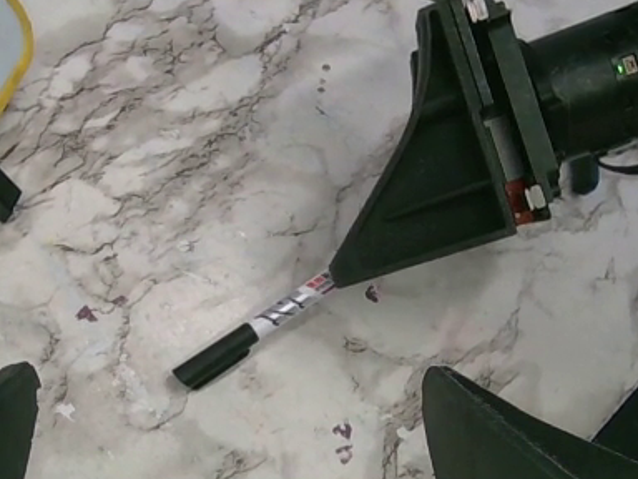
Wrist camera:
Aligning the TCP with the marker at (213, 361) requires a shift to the left.
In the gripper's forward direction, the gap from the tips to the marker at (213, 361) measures 0.089 m.
